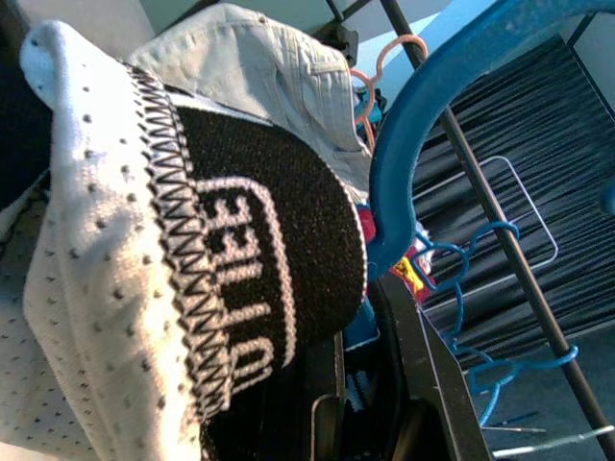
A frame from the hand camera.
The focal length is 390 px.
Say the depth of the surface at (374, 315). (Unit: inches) The surface at (374, 315) sits about 2.8 inches away.
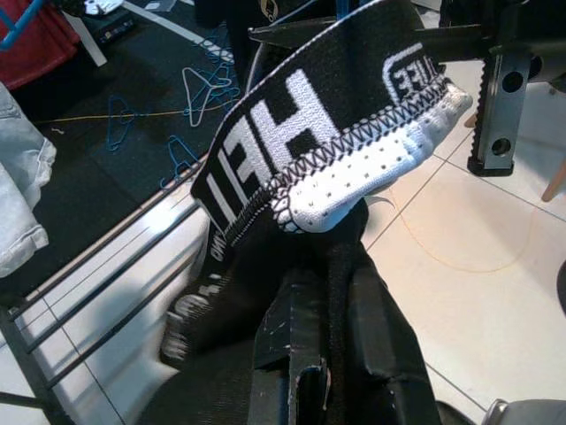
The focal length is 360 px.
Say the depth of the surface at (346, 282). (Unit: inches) The surface at (346, 282) sits about 3.1 inches away.
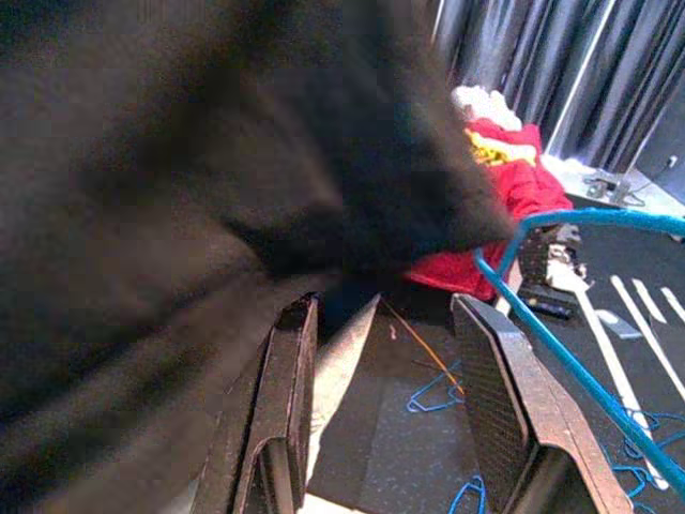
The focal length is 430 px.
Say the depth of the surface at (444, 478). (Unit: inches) The surface at (444, 478) sits about 33.1 inches away.
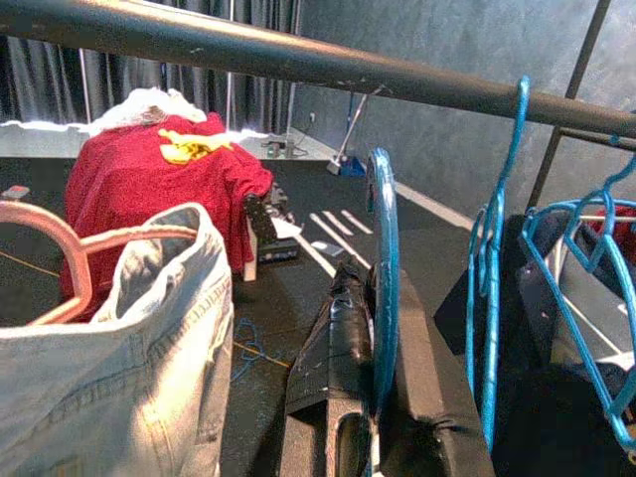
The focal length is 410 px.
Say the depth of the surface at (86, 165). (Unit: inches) The surface at (86, 165) sits about 50.8 inches away.
